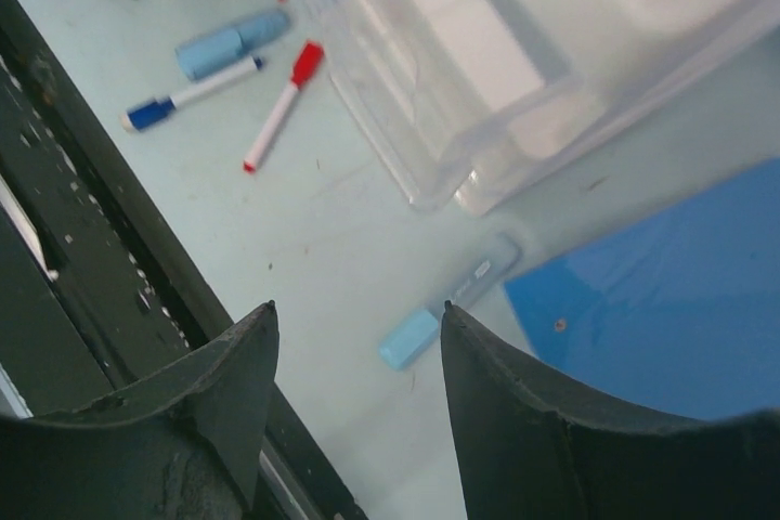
A puck slides from the blue-capped marker at pixel (157, 108) horizontally toward the left border of the image. Will it go over the image's central vertical line?
=> No.
After img = np.flipud(img), which side of the blue plastic folder at pixel (671, 313) is the pale blue highlighter at pixel (415, 335) on, left or right?
=> Left.
In 'from the camera, the red-capped marker at pixel (313, 53) is on the ___ of the blue plastic folder at pixel (671, 313)', which option is correct, right or left?
=> Left.
If I crop a thin strip at a time from the right side, which of the red-capped marker at pixel (313, 53) or the blue-capped marker at pixel (157, 108) stays in the picture longer?
=> The blue-capped marker.
